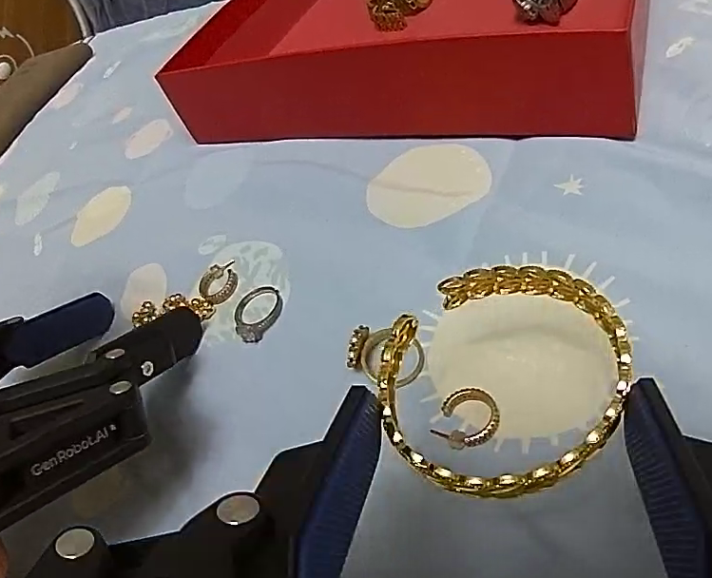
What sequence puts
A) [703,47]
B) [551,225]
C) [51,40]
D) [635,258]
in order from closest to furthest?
[635,258], [551,225], [703,47], [51,40]

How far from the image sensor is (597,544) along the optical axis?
0.131 metres

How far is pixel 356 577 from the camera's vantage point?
0.494ft

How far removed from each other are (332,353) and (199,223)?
11.1 centimetres

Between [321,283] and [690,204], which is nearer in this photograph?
[690,204]

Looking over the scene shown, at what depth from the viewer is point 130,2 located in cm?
106.5

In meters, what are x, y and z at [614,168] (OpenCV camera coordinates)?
(0.095, -0.044, 0.198)

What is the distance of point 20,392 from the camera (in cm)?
15.8

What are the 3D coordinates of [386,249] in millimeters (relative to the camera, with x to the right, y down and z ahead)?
(11, -15, 218)

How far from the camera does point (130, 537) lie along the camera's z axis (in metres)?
0.186

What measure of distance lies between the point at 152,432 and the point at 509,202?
16.0 centimetres

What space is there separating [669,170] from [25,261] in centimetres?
35.4

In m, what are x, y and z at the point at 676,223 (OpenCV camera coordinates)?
(0.107, -0.021, 0.174)

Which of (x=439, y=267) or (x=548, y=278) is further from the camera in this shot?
(x=439, y=267)

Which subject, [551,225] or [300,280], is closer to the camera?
[551,225]

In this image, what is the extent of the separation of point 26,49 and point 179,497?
1.191m

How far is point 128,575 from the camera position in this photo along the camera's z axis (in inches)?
3.05

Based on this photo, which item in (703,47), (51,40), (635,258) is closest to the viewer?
(635,258)

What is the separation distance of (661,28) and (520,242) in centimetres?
14.6

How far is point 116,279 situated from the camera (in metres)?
0.273

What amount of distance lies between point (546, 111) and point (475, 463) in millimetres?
134

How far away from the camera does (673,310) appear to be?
0.158 metres

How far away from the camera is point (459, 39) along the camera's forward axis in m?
0.198
